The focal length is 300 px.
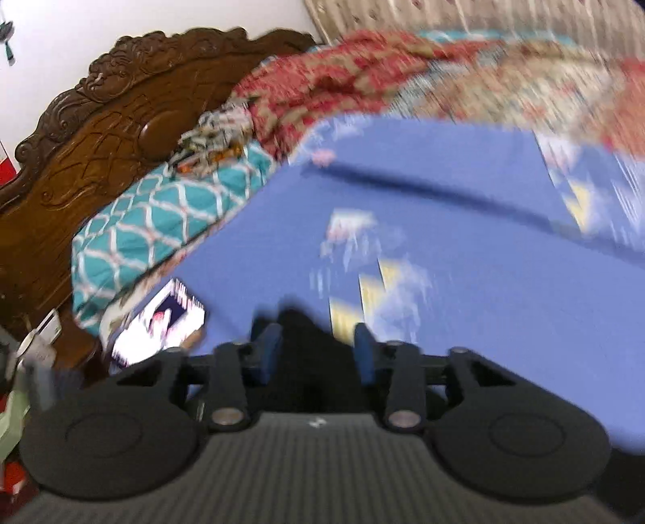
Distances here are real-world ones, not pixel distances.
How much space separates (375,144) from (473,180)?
0.189 meters

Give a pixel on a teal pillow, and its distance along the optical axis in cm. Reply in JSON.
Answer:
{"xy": [161, 217], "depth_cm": 56.2}

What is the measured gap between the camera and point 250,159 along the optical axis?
0.674 meters

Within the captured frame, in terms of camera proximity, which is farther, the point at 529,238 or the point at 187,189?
the point at 187,189

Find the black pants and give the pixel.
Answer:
[306,334]

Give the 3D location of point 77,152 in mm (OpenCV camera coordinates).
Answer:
(-703, -315, 648)

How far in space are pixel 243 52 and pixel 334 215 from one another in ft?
2.940

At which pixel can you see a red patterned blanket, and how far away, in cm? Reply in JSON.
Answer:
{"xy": [343, 81], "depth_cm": 70.4}

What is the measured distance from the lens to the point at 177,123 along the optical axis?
2.742 feet

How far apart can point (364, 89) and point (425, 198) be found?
47.0cm

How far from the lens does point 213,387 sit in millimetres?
66

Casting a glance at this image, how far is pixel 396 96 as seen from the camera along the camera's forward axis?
61.1cm

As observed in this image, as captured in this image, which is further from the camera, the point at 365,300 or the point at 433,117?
the point at 433,117

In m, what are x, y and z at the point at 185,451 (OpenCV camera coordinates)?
(-0.024, 0.035, 0.043)

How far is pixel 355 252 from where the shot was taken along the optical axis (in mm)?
355

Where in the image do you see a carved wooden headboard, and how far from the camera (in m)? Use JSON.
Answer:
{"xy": [100, 133], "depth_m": 0.685}

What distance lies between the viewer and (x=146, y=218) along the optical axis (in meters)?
0.552

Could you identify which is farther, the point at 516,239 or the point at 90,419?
the point at 516,239

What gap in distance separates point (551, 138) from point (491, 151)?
106 millimetres

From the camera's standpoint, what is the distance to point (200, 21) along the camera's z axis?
2.648 feet

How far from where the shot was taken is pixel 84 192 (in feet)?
2.244
